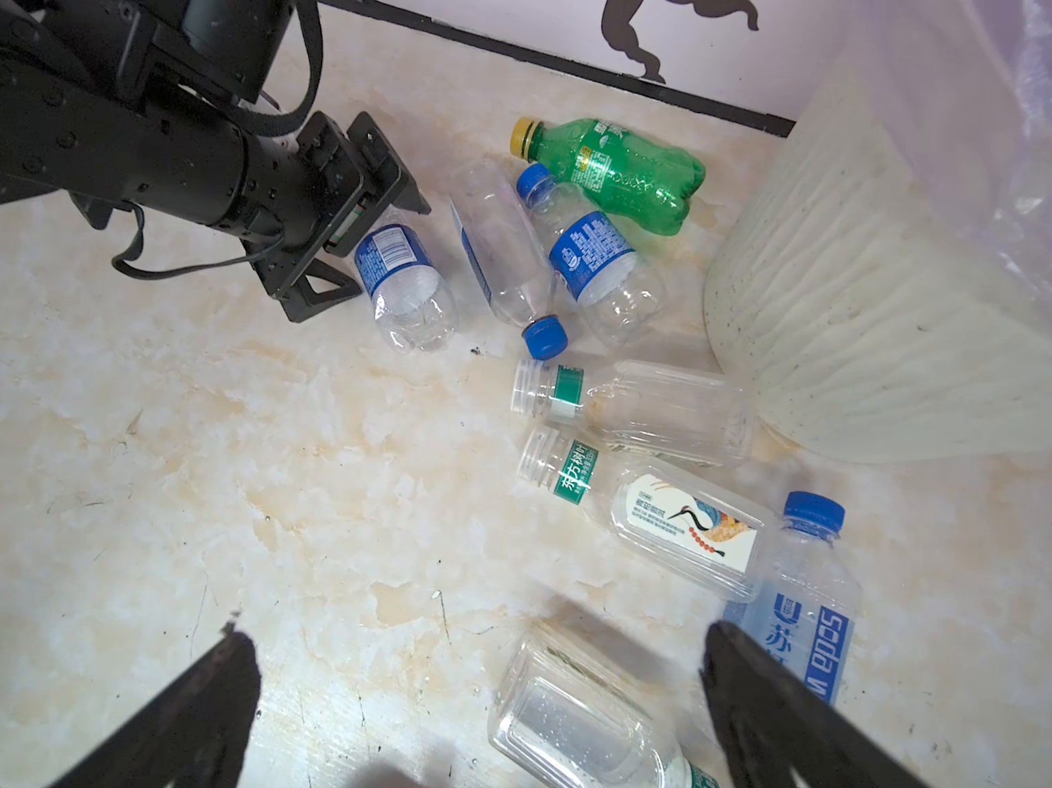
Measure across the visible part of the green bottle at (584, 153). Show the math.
True size: about 15.6 cm
Edges: (517, 124), (687, 199)
Size in the image = sqrt((687 - 517)^2 + (199 - 124)^2) = 186 px
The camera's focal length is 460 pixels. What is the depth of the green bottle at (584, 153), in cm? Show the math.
Depth = focal length * true size / size in the image = 460 * 15.6 / 186 = 38.6 cm
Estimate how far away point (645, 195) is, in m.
0.369
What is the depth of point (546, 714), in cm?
26.5
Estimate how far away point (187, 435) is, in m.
0.381
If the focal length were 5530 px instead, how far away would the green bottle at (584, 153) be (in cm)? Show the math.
Depth = focal length * true size / size in the image = 5530 * 15.6 / 186 = 463.8 cm
